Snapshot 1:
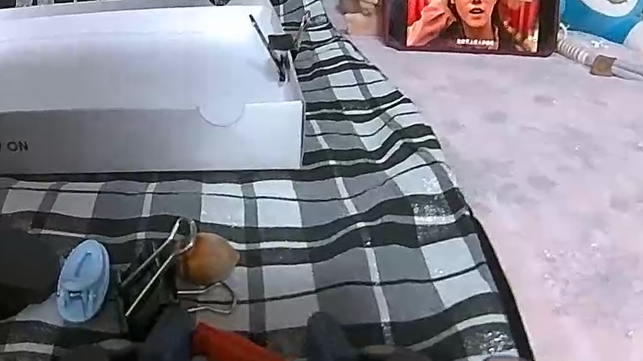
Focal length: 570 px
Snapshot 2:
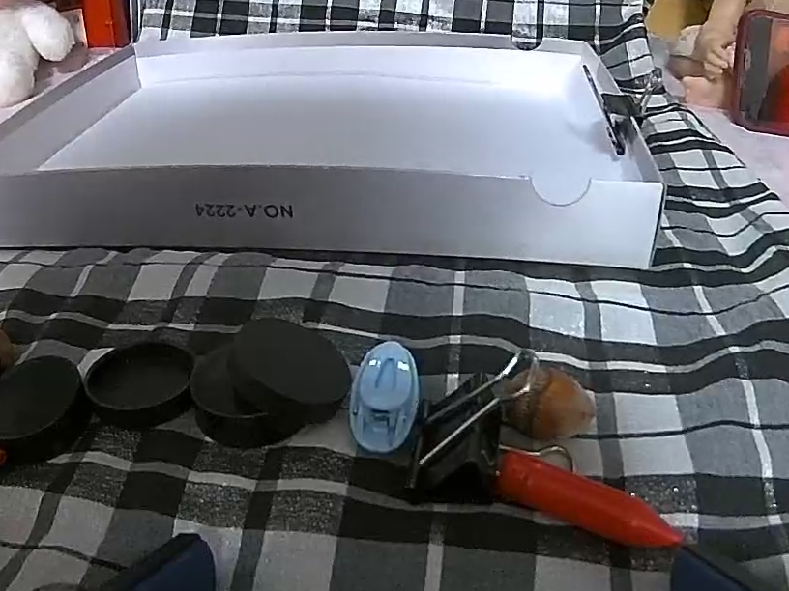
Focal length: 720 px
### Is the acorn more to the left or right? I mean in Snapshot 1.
Left.

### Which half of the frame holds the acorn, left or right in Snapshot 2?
Right.

